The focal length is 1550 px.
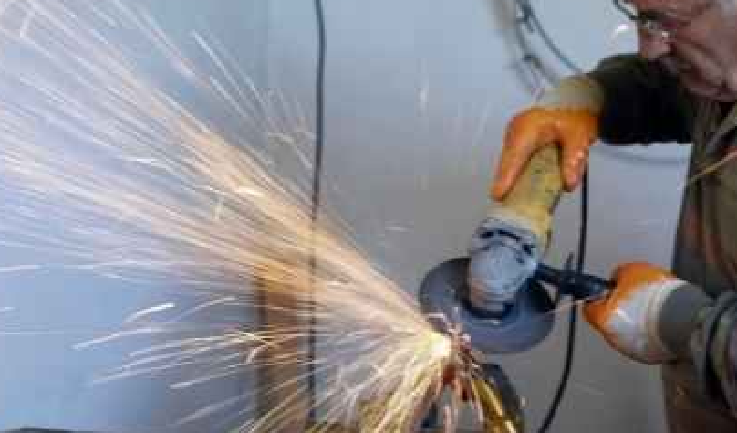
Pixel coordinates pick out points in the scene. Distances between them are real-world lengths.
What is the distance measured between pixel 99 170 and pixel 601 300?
1.12 meters

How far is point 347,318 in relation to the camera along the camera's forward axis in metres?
3.36

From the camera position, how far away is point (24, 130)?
2.64 m

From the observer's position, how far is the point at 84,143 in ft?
9.25

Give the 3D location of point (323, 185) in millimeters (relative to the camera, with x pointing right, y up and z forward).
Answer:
(-98, 68, 3420)

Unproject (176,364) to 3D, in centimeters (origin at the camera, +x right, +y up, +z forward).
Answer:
(-40, -31, 323)

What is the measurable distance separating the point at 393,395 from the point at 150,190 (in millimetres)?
958

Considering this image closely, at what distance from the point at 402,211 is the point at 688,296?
141 centimetres

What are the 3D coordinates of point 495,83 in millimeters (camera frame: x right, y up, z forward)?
(264, 277, 3219)

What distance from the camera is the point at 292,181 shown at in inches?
136

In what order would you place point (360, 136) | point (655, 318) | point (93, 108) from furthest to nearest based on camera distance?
1. point (360, 136)
2. point (93, 108)
3. point (655, 318)

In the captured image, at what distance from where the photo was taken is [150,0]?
3.03 m

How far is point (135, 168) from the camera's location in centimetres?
298

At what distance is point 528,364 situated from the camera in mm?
3242

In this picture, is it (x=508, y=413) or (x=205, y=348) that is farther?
(x=205, y=348)

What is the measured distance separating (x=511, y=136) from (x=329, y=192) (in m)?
1.07

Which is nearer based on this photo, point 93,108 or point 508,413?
point 508,413

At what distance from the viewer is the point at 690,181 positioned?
86.3 inches

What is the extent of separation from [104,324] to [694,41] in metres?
1.36

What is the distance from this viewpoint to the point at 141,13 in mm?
2994

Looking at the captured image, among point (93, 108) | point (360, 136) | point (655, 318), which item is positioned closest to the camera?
point (655, 318)

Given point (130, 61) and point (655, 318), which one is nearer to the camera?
point (655, 318)

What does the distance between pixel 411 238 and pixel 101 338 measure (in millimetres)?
751
